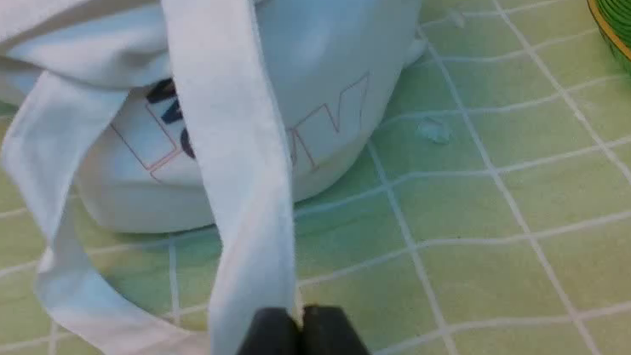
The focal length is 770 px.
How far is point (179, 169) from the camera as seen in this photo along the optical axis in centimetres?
26.2

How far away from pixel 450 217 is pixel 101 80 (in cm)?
16.1

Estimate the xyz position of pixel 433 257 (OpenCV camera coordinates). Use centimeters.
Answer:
(4.7, 3.2, 31.1)

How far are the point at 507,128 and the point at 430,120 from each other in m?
0.036

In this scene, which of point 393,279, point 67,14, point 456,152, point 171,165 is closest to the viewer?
point 67,14

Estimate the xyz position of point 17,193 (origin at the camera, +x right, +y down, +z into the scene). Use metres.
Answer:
(-0.148, 0.008, 0.378)

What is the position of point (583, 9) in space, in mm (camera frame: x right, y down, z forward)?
(151, -95, 443)

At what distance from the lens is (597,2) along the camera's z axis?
379mm

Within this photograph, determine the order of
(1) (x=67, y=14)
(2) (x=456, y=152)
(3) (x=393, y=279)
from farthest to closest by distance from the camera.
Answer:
(2) (x=456, y=152) > (3) (x=393, y=279) > (1) (x=67, y=14)

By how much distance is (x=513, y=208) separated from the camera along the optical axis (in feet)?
1.077

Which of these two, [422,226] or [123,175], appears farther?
[422,226]

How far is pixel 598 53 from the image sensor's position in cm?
40.9

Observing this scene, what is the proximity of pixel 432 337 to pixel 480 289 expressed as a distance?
30 millimetres

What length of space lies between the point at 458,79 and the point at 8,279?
0.239 metres

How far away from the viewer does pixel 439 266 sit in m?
0.306

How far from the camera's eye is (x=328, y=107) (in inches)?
9.62

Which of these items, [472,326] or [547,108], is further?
[547,108]

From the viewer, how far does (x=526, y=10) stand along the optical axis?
44.9 cm

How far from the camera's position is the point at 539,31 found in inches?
17.00

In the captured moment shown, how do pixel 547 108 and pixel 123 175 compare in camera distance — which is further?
pixel 547 108

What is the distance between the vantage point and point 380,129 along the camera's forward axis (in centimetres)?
37.4

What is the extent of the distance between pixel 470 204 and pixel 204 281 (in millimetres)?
117

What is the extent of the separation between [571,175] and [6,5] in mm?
239
